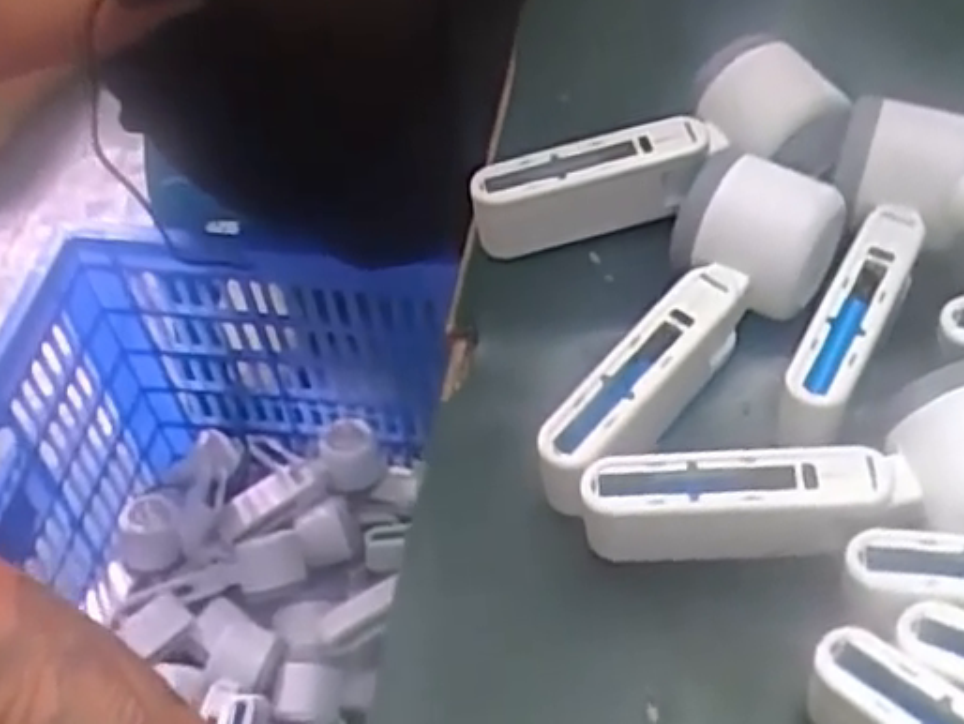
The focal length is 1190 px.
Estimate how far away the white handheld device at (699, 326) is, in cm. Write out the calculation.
Edge pixels: (791, 169), (577, 515)
Actual span ≈ 15.3 cm
Span in pixels = sqrt((791 - 577)^2 + (515 - 169)^2) = 407 px
Distance = focal length * actual span / span in pixels = 1190 * 15.3 / 407 = 44.7 cm
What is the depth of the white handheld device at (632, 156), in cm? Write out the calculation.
Edge pixels: (478, 232), (832, 83)
Actual span ≈ 16.5 cm
Span in pixels = sqrt((832 - 478)^2 + (232 - 83)^2) = 384 px
Distance = focal length * actual span / span in pixels = 1190 * 16.5 / 384 = 51.1 cm
